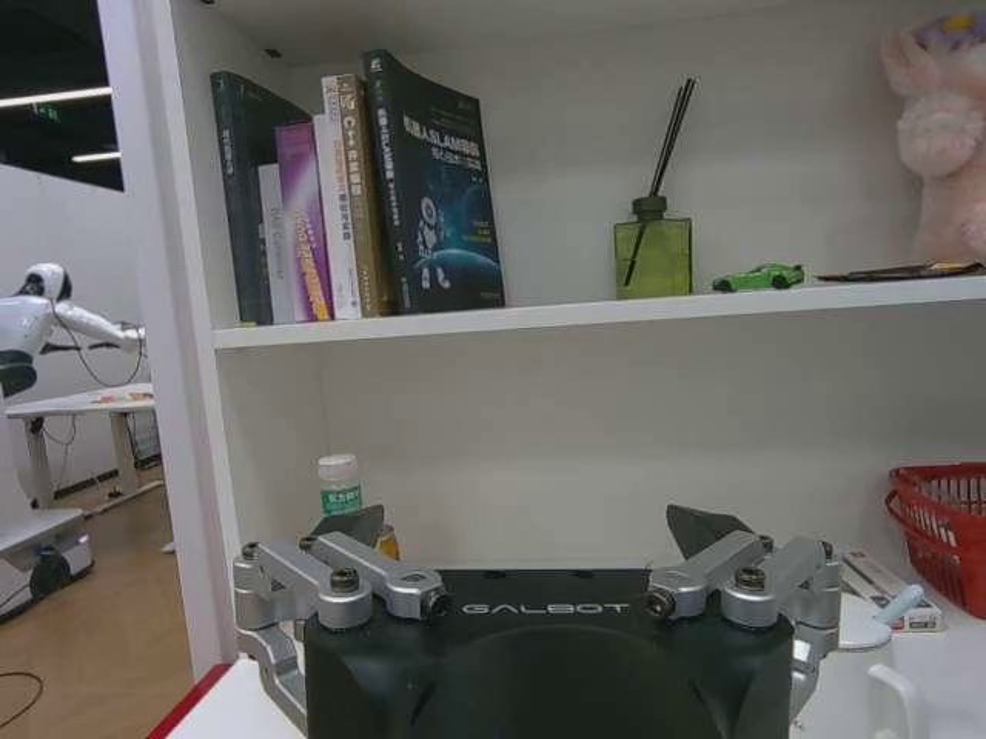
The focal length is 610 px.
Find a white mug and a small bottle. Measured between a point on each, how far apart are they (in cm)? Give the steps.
White mug: at (865, 699), depth ≈ 42.2 cm
Small bottle: at (336, 468), depth ≈ 61.1 cm
Offset in the image plane ≈ 43.9 cm
Depth offset = 61.1 - 42.2 = 18.9 cm
Total distance = √(offset in the image plane² + depth offset²) = √(43.9² + 18.9²) = 47.8 cm
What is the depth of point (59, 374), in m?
4.091
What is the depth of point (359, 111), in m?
0.579
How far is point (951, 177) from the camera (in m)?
0.587
